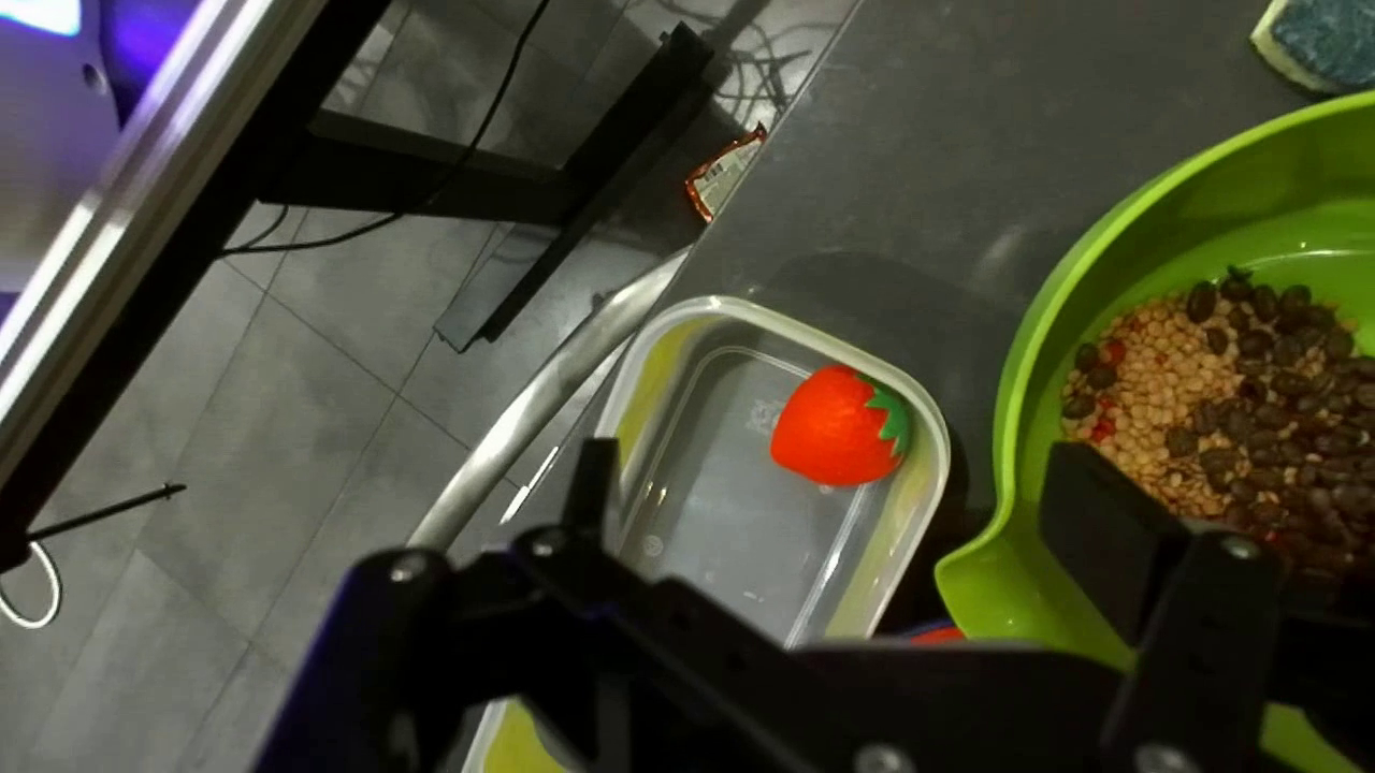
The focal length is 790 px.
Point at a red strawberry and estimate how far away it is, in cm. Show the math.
Location: (822, 435)
Endpoints: (786, 402), (901, 459)
Size in the image = sqrt((901 - 786)**2 + (459 - 402)**2) = 128 px
Physical size ~ 4.5 cm
Distance = focal length * physical size / size in the image = 790 * 4.5 / 128 = 27.8 cm
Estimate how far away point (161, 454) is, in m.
1.498
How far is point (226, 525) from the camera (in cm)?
148.2
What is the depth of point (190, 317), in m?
1.436
